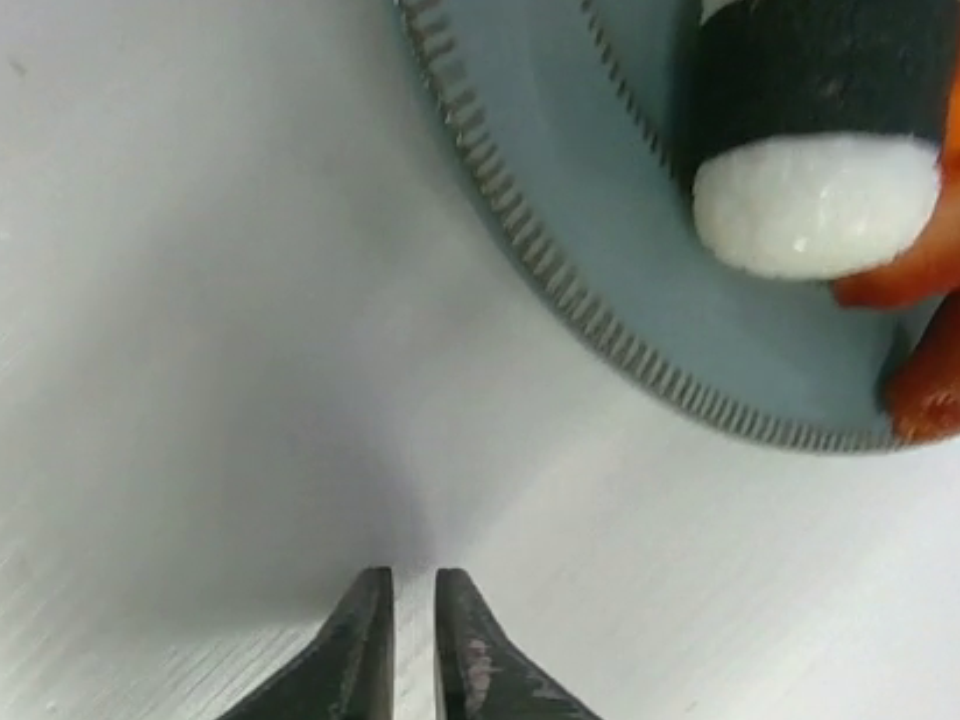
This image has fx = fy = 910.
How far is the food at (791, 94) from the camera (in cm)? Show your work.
True span ≈ 3.0 cm
Endpoints: (694, 91), (946, 99)
Apparent span = √((946 − 694)² + (99 − 91)²) = 252 px
Distance = focal length × true span ÷ apparent span = 910 × 3.0 ÷ 252 = 10.8 cm
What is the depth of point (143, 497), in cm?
12.5
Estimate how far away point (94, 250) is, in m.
0.11
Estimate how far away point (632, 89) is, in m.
0.12
